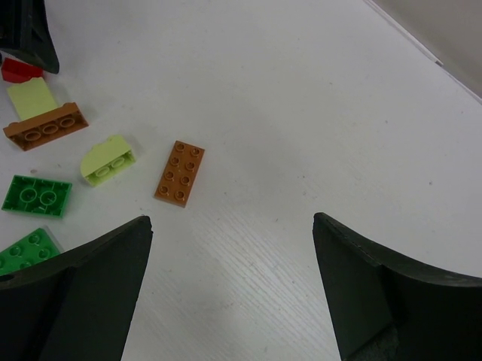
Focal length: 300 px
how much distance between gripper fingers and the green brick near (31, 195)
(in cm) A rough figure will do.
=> roughly 22 centimetres
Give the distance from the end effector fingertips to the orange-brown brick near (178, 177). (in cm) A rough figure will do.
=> roughly 16 centimetres
